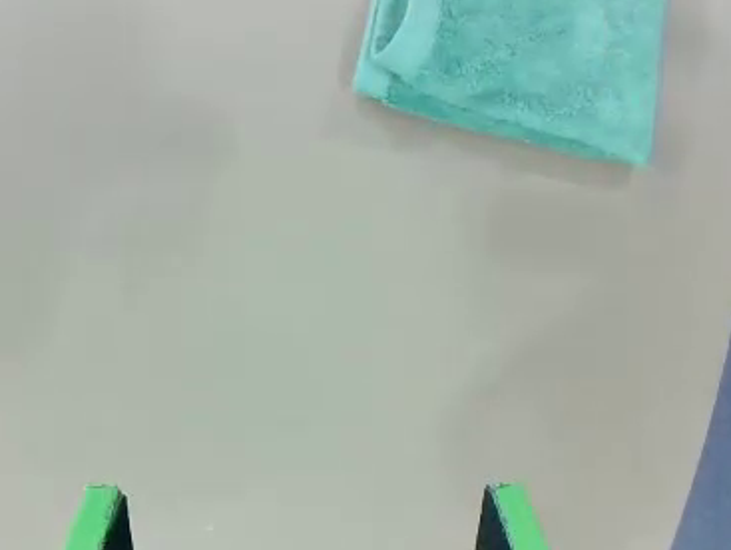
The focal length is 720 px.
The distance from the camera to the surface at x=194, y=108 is 423mm.
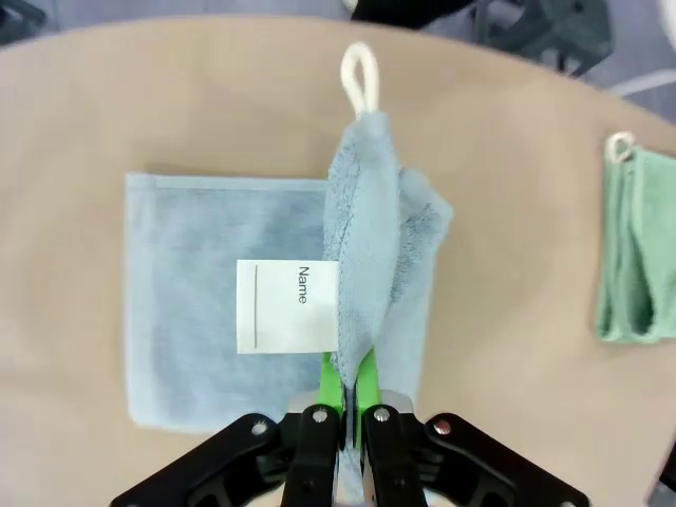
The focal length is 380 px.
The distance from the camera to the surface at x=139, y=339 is 245mm.
